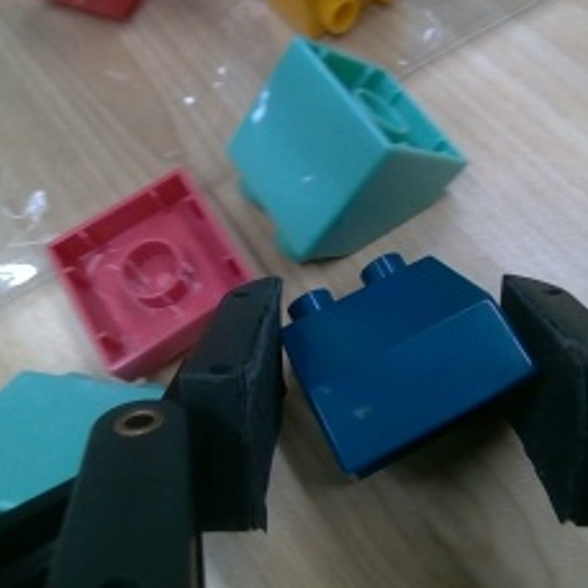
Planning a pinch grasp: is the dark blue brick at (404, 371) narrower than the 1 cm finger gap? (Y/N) N.
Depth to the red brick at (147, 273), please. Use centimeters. 11.3
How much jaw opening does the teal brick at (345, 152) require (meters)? 0.039
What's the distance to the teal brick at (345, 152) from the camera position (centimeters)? 9.9
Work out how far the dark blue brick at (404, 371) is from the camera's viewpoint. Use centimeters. 7.7
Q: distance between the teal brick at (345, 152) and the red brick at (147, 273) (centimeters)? 4.8
